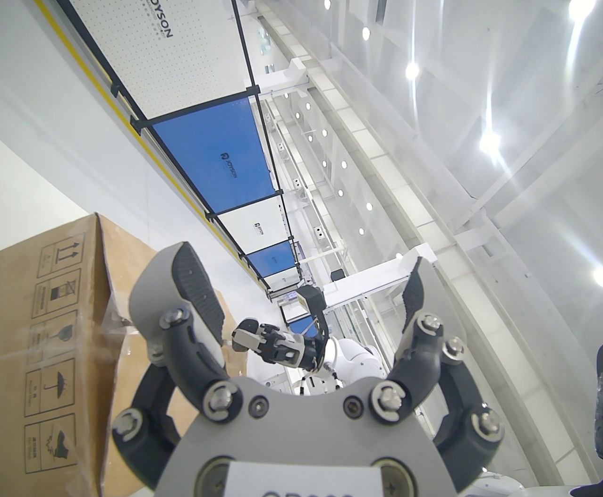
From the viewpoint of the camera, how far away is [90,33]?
136.8cm

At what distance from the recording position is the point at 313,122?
10.63 metres

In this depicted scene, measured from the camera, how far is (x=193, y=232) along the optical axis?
2610 mm

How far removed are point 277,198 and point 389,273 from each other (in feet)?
20.09

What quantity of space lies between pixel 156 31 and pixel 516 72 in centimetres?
757.7

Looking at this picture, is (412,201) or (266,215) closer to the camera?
(266,215)

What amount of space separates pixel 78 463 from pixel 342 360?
351mm

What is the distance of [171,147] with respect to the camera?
89.32 inches

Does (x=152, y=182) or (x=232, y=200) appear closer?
(x=152, y=182)

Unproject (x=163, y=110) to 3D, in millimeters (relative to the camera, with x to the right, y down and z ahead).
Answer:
(-1228, -1228, 1954)

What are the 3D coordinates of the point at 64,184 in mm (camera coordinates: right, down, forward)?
(-1165, -313, 1060)

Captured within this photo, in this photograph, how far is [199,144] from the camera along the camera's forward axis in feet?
7.69

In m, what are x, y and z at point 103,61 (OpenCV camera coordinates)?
(-1.453, -1.368, 1.528)

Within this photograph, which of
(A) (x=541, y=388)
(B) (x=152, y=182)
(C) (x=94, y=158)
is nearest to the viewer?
(C) (x=94, y=158)

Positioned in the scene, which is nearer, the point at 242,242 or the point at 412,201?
the point at 242,242

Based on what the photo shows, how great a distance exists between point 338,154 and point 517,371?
10244mm

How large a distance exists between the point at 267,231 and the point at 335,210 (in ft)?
22.26

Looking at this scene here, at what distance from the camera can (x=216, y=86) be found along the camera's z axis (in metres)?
1.93

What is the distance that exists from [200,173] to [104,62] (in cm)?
124.1

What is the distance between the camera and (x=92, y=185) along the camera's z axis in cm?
125.2

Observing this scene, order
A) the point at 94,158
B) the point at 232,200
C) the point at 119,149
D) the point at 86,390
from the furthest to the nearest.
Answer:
the point at 232,200
the point at 119,149
the point at 94,158
the point at 86,390

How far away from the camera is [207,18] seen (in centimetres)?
152.3

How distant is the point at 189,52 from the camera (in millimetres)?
1666
